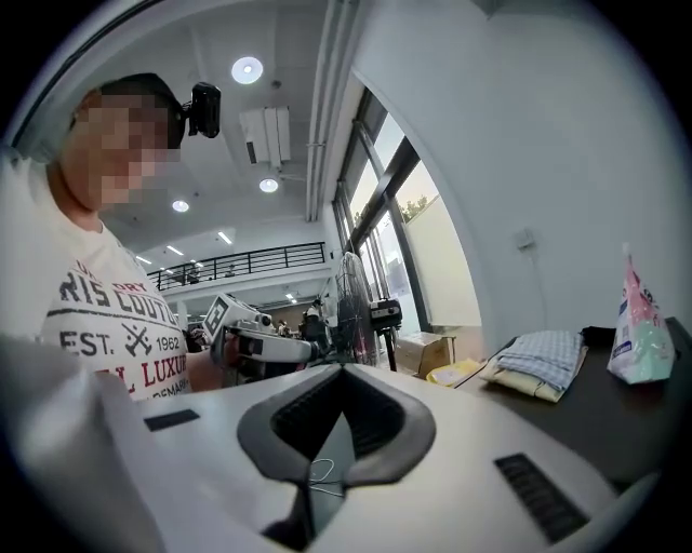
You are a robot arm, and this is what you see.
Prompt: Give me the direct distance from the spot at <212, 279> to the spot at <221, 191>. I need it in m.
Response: 2.72

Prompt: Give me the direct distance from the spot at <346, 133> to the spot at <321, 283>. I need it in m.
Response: 4.29

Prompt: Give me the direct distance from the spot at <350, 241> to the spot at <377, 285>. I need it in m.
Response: 1.32

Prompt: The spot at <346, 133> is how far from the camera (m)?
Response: 2.65

